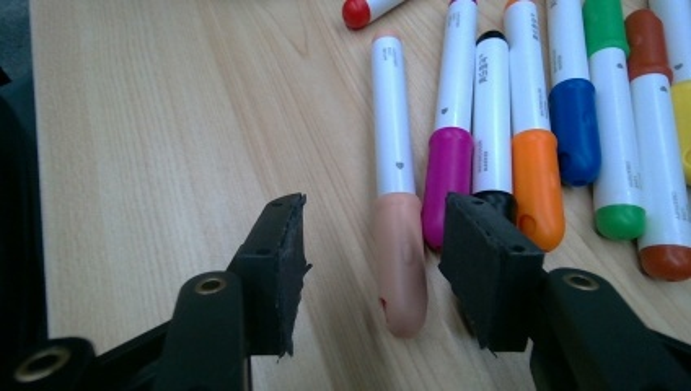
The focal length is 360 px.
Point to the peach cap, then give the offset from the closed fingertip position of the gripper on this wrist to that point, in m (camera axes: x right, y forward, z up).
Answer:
(396, 202), offset (0.010, 0.014, 0.004)

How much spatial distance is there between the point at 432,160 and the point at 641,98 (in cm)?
9.7

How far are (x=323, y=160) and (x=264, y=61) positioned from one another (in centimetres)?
6.5

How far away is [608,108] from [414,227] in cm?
10.0

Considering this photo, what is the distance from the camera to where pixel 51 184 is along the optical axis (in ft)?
0.47

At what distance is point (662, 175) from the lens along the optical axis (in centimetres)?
13.2

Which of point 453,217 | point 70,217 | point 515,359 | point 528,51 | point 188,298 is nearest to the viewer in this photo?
point 188,298

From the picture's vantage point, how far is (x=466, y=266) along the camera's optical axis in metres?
0.08

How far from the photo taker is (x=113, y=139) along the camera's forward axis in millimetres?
155

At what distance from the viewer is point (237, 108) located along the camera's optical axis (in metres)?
0.16

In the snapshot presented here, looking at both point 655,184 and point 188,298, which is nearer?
point 188,298

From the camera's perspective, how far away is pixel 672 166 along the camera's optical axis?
133 mm

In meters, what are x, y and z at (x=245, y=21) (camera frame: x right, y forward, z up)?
(-0.053, 0.187, 0.092)

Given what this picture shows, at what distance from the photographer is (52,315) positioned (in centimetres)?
12.3

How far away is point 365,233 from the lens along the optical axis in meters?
0.14

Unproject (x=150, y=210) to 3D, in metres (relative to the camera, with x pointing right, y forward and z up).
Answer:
(-0.077, 0.140, -0.006)

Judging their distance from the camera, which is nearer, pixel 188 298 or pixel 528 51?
pixel 188 298

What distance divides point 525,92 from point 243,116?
0.404ft
